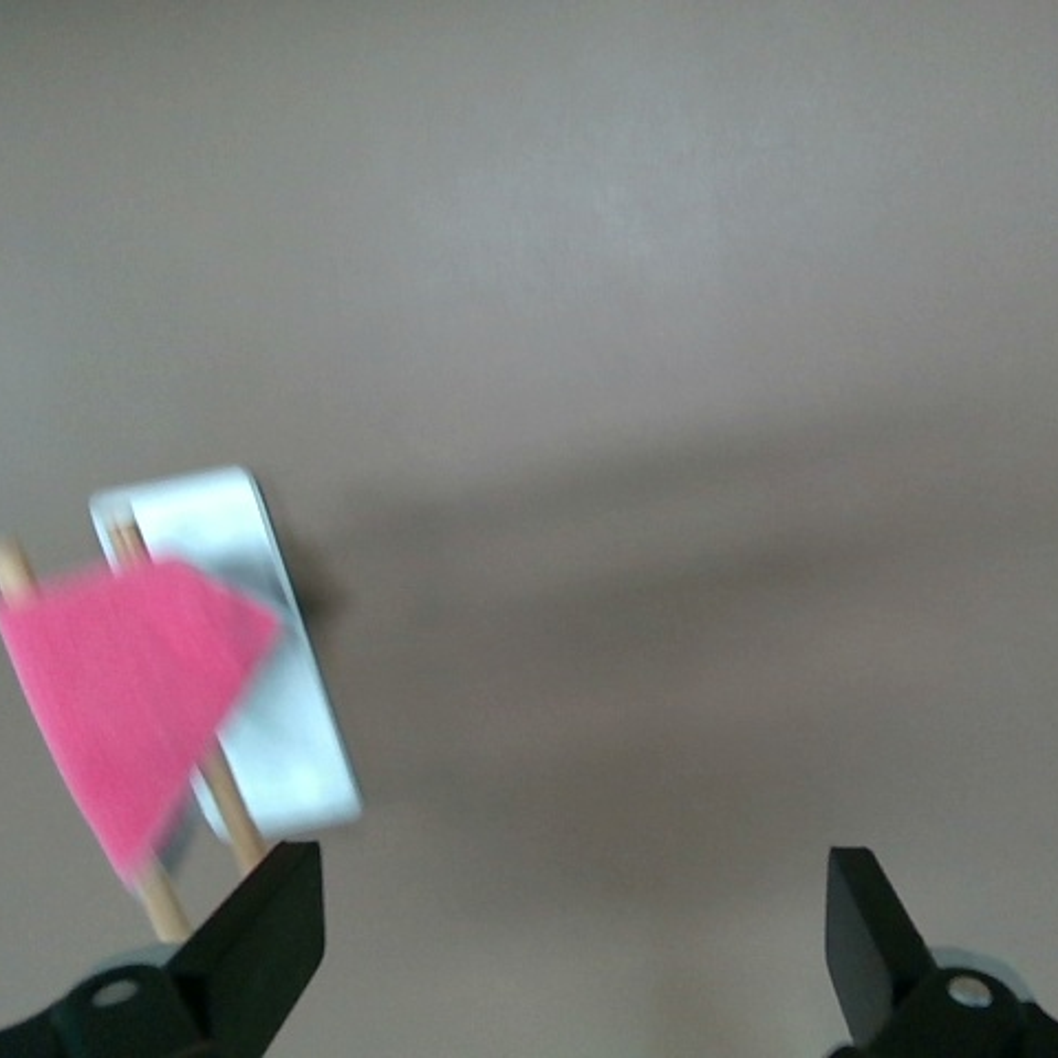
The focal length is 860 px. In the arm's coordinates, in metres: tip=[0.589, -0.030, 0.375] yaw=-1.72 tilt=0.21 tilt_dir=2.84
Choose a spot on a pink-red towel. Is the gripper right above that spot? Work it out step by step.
Pink-red towel: pixel (135, 660)
Spot straight below the gripper: (635, 464)
Offset right in the image ≈ -0.250 m
Offset up in the image ≈ -0.070 m
Image right, in the arm's axes = (cos(yaw), sin(yaw)) = (cos(-1.72), sin(-1.72)) = (-0.149, -0.989)
Image up, in the arm's axes = (-sin(yaw), cos(yaw)) = (0.989, -0.149)
Move = offset right × image right + offset up × image up = -0.250 × (-0.149, -0.989) + (-0.070) × (0.989, -0.149) = (-0.032, 0.258) m
New position = tip + move = (0.589, -0.030) + (-0.032, 0.258) = (0.557, 0.228) m
Length of the move = √((-0.032)² + 0.258²) = 0.260 m
Lined up (within 0.02 m)? 0.260 ≥ 0.02, so no
